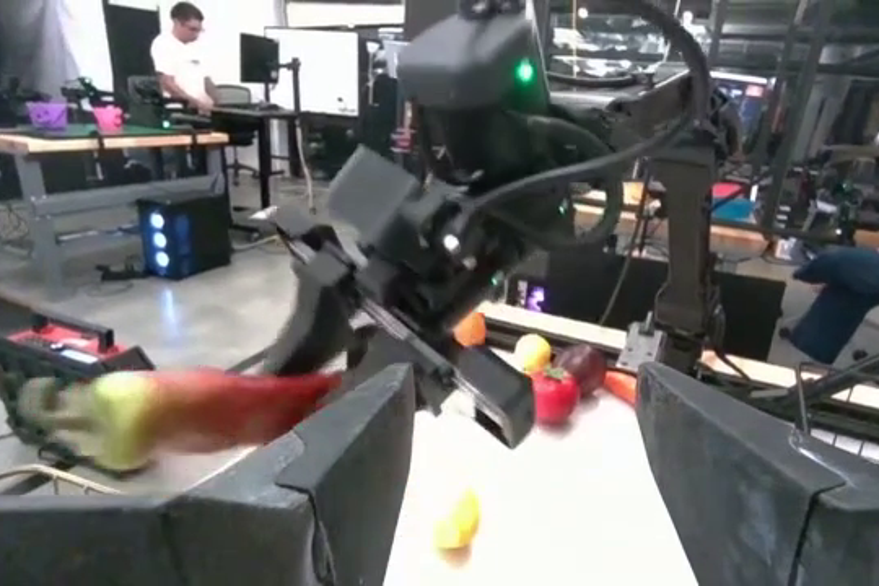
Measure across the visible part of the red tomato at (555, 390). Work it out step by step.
Real size ≈ 6.6 cm
Opposite edges: (555, 368), (555, 424)
Size in the image = 424 - 368 = 56 px
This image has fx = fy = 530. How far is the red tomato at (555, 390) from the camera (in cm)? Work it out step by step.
Depth = focal length * real size / size in the image = 530 * 6.6 / 56 = 62.5 cm
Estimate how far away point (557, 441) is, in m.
0.612
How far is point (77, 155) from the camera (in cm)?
283.6
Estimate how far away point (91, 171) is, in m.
2.932
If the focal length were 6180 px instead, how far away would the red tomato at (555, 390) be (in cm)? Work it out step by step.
Depth = focal length * real size / size in the image = 6180 * 6.6 / 56 = 728.4 cm
